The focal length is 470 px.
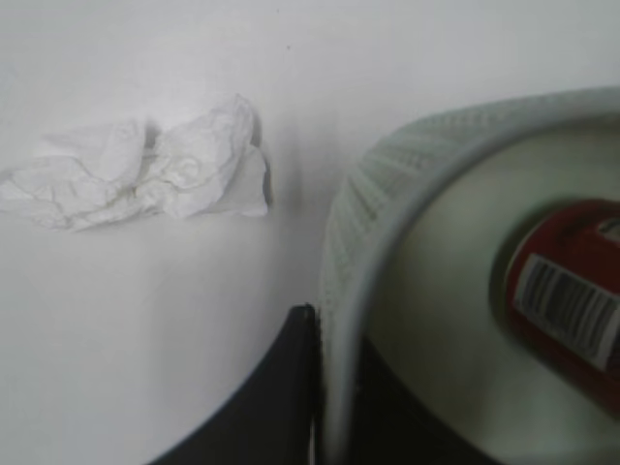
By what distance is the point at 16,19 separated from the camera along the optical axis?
0.598 ft

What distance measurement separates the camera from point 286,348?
3.73 inches

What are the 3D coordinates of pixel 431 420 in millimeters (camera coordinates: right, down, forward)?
(18, 31, 72)

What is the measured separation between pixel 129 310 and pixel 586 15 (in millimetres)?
232

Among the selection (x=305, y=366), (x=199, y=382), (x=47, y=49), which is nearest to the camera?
(x=305, y=366)

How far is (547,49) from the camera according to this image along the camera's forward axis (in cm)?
20.5

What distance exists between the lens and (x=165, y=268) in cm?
20.3

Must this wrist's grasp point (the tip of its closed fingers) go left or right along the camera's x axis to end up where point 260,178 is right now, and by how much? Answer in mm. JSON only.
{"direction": "left", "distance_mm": 22}

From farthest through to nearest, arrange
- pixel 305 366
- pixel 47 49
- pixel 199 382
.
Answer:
pixel 199 382, pixel 47 49, pixel 305 366

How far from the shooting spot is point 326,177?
20.4 cm

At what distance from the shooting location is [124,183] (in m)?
0.18

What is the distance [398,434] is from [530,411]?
13.0cm

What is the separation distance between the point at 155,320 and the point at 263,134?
0.304ft

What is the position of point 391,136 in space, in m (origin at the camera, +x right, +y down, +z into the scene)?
(0.034, -0.035, 0.204)

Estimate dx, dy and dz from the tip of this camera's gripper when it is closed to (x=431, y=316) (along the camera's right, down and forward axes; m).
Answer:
(0.039, 0.001, 0.044)

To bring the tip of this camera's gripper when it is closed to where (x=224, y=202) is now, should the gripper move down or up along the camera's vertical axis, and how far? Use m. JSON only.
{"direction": "up", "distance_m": 0.038}

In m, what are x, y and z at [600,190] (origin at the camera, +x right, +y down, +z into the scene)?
(0.099, -0.009, 0.165)

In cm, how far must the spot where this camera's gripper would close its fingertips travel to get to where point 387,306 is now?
4.6

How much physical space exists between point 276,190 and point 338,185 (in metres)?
0.03

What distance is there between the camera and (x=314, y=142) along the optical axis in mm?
201

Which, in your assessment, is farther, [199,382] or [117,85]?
[199,382]

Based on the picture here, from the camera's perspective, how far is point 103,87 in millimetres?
189

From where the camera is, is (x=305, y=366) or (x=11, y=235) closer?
(x=305, y=366)

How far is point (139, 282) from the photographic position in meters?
0.20

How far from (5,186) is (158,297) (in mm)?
71

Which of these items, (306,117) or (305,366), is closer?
(305,366)
